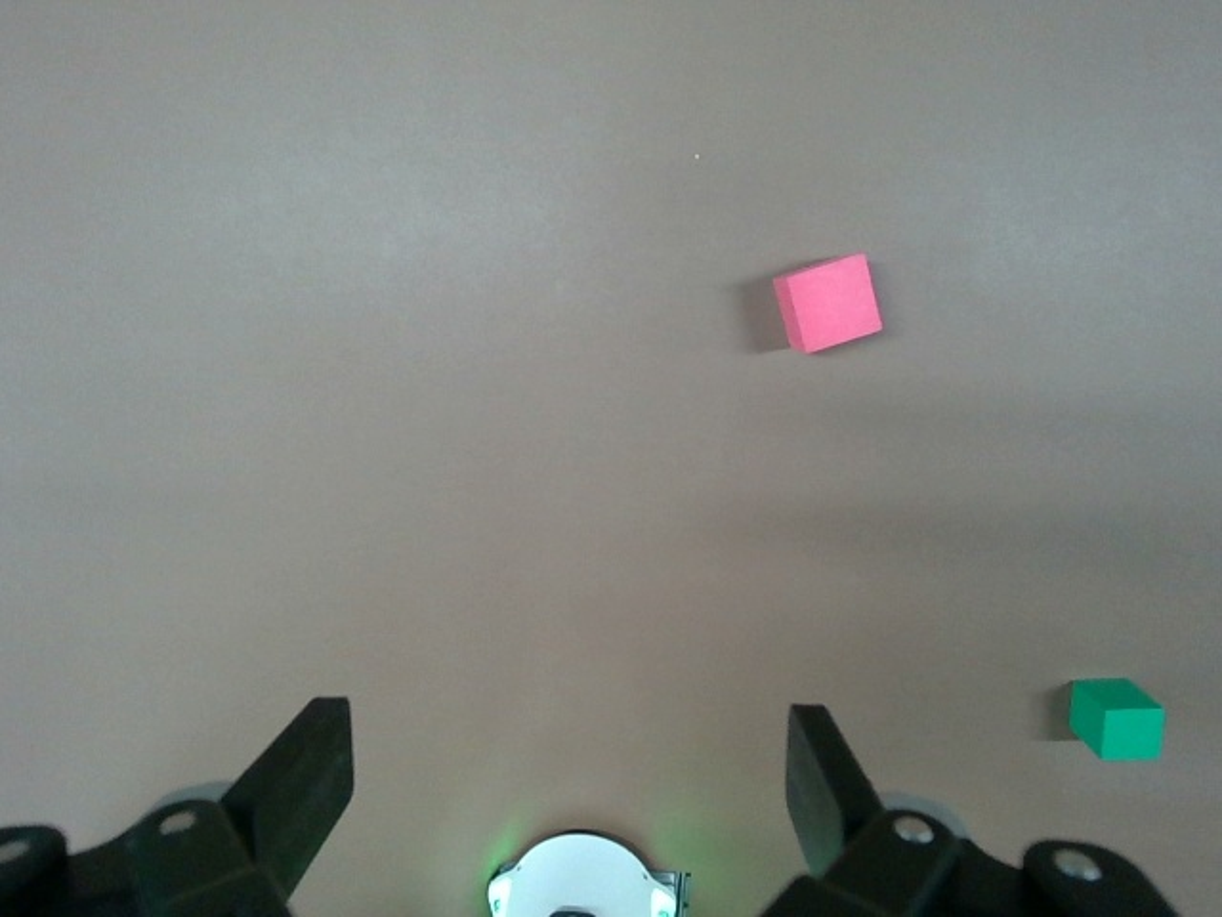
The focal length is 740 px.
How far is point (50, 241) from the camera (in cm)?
62.5
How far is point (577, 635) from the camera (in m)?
0.690
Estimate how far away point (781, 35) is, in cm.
56.3
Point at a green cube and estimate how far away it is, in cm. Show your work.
Location: (1117, 717)
Endpoints: (1116, 679), (1116, 759)
Size in pixels = 759 - 679 = 80 px
Real size ≈ 7.0 cm
Distance from the camera = focal length · real size / size in pixels = 740 · 7.0 / 80 = 64.8 cm
